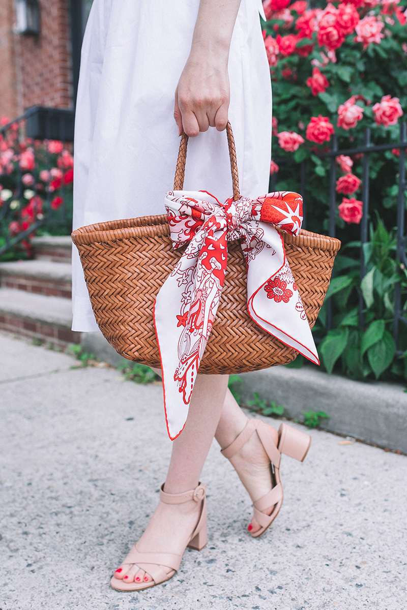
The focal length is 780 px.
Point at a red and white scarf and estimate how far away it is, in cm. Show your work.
Location: (207, 282)
Endpoints: (169, 434), (262, 196)
Apparent size = √((262 - 169)² + (434 - 196)²) = 256 px
Physical size ≈ 32.0 cm
Distance = focal length · physical size / apparent size = 780 · 32.0 / 256 = 97.5 cm
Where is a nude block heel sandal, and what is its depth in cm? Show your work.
Location: (285, 446)
Endpoints: (263, 532), (271, 426)
Apparent size = √((271 - 263)² + (532 - 426)²) = 106 px
Physical size ≈ 16.5 cm
Distance = focal length · physical size / apparent size = 780 · 16.5 / 106 = 121.4 cm
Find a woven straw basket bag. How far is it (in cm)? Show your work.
Location: (149, 265)
Endpoints: (85, 272), (321, 304)
Apparent size = √((321 - 85)² + (304 - 272)²) = 238 px
Physical size ≈ 30.0 cm
Distance = focal length · physical size / apparent size = 780 · 30.0 / 238 = 98.3 cm
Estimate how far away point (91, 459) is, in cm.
147.9
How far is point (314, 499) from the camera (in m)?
1.302
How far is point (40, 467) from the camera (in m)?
1.444
